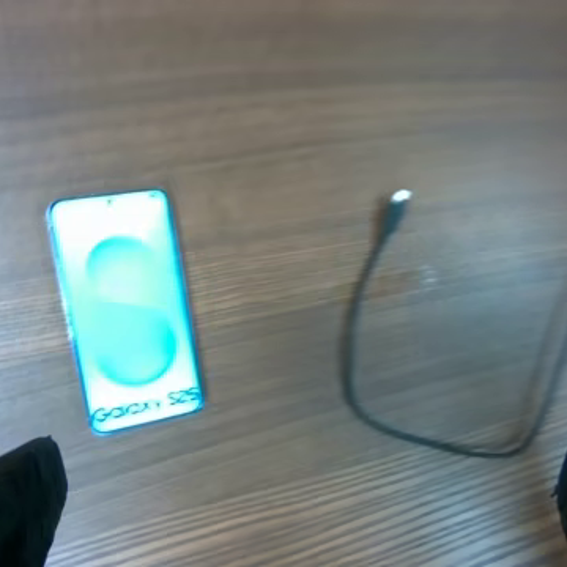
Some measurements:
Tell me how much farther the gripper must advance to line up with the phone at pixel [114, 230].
22.3 cm
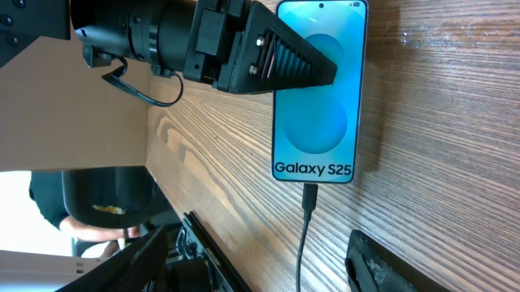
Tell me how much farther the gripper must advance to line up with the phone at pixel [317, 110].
13.2 cm
